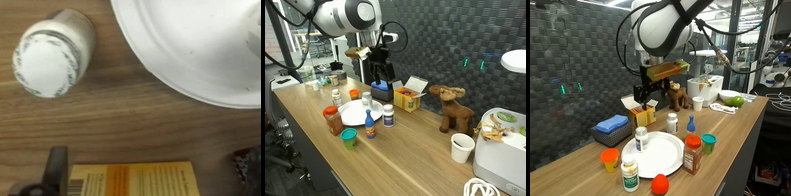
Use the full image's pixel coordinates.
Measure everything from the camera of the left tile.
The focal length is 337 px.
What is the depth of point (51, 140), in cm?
32.0
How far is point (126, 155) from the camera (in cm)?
31.7
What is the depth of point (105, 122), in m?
0.305
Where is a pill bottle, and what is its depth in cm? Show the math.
Pixel: (54, 53)
Endpoints: (30, 27), (81, 77)
Size in pixels = √((81 − 30)² + (77 − 27)²) = 71 px
Physical size ≈ 4.5 cm
Distance from the camera = focal length × physical size / size in pixels = 337 × 4.5 / 71 = 21.4 cm
